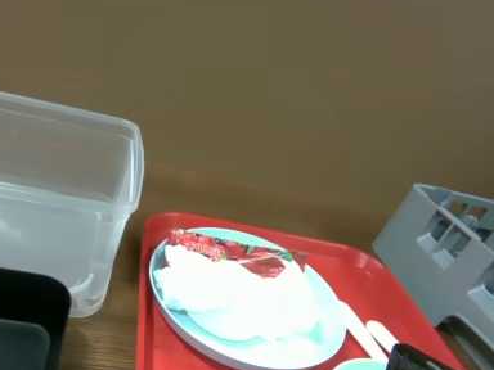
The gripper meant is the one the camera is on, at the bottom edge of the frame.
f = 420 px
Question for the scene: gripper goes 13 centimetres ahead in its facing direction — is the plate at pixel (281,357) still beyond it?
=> Yep
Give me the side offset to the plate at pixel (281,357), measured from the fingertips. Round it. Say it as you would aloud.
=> Right eight centimetres
